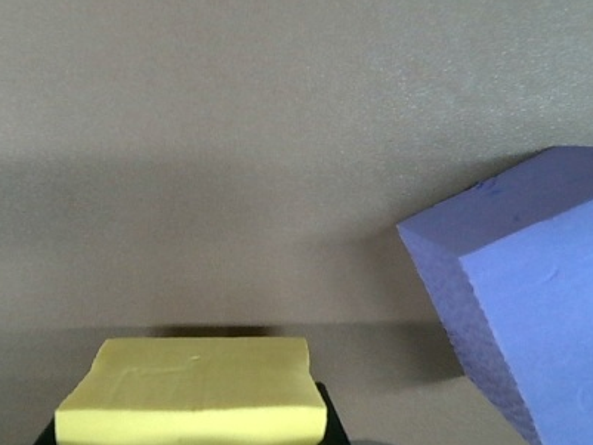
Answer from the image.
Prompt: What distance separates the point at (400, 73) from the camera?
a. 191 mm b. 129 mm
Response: a.

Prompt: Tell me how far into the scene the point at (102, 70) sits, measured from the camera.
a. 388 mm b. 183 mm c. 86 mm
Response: b.

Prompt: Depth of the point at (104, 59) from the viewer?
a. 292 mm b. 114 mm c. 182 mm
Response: c.

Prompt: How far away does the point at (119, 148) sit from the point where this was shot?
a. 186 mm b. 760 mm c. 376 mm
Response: a.

